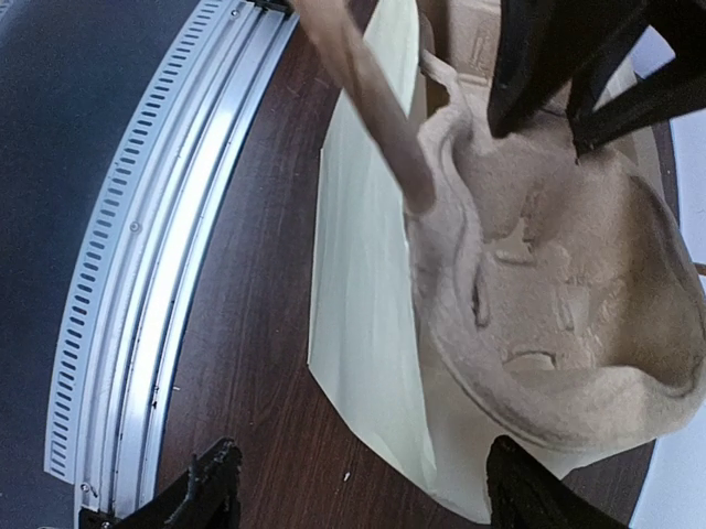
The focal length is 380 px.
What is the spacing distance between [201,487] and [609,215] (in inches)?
5.98

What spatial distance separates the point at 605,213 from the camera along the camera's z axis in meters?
0.118

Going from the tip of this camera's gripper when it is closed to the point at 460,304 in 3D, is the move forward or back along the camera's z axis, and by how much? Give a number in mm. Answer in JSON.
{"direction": "back", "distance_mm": 19}

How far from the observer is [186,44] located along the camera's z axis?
34.6cm

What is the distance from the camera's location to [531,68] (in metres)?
0.077

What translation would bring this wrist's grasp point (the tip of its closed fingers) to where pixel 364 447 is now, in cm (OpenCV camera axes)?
(0.4, 12.8, 24.4)

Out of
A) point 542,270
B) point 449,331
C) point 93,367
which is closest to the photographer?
point 449,331

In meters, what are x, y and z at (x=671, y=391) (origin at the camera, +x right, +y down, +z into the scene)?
(0.086, 0.036, 0.074)

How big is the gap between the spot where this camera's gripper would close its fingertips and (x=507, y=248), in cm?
8.8

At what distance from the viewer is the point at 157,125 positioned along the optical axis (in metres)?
0.329

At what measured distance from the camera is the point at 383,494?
0.332m

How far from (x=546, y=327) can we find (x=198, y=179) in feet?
1.064

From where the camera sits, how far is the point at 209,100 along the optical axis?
0.344m

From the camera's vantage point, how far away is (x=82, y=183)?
0.994 ft

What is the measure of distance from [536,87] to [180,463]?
38.5cm

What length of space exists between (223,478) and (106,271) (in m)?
0.305

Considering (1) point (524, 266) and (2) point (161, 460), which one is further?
(2) point (161, 460)

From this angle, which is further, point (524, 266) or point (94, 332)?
point (94, 332)

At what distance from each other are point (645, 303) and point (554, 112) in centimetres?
7.3

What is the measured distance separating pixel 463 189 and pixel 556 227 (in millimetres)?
61

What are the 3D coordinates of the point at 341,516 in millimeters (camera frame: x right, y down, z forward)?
(-17, 259, 320)

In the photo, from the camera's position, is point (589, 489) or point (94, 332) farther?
point (589, 489)

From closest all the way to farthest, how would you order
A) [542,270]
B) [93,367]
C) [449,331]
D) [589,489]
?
[449,331], [542,270], [93,367], [589,489]

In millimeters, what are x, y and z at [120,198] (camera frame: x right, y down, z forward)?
(-232, -61, 312)

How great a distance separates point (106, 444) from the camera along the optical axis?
0.277 meters

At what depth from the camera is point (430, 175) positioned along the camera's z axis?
90mm

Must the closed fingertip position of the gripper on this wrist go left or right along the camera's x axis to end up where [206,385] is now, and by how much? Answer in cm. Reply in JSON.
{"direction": "left", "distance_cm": 14.1}
